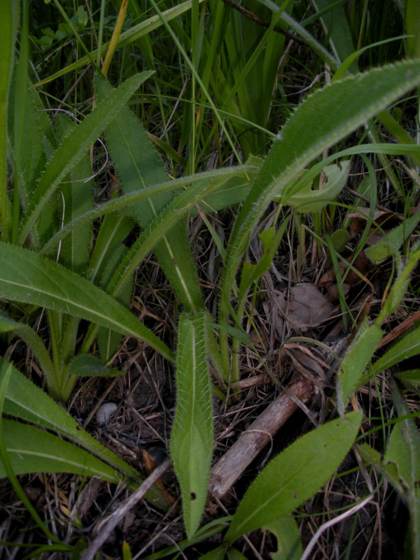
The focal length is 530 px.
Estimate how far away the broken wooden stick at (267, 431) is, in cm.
32.3
